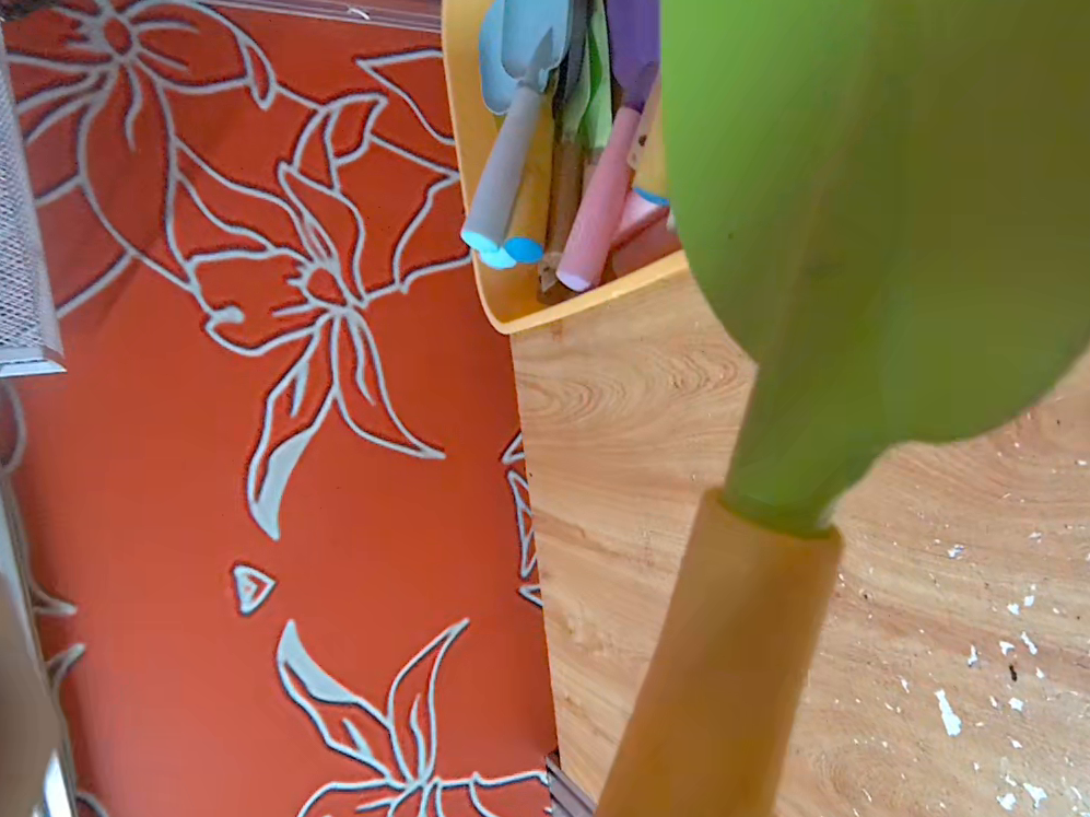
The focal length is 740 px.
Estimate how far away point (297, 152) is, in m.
0.664
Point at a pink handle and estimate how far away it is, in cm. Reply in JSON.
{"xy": [601, 205], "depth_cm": 42.6}
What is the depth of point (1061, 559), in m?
0.286
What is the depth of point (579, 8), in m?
0.484
